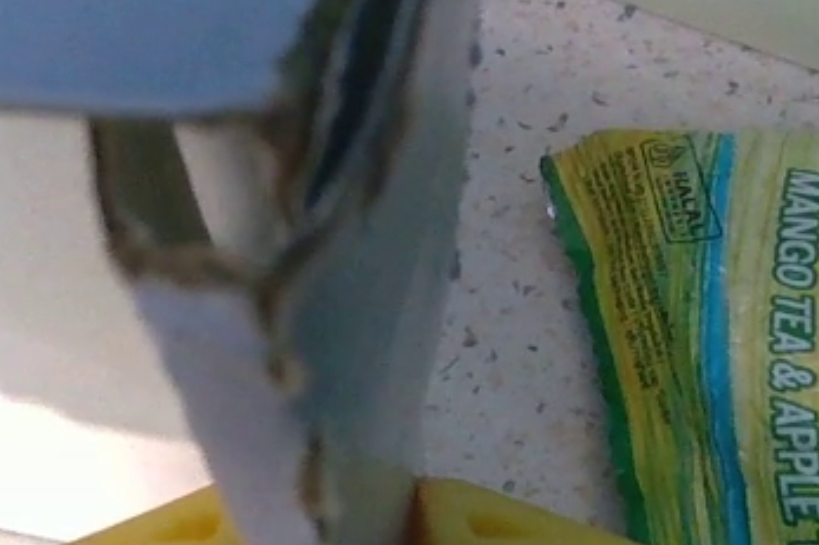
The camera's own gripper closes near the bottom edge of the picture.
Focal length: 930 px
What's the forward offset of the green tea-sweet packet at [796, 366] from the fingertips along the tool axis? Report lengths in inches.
Approximately 1.5 in.

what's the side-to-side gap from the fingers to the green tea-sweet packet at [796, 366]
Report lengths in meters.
Roughly 0.065 m to the right for the green tea-sweet packet at [796, 366].

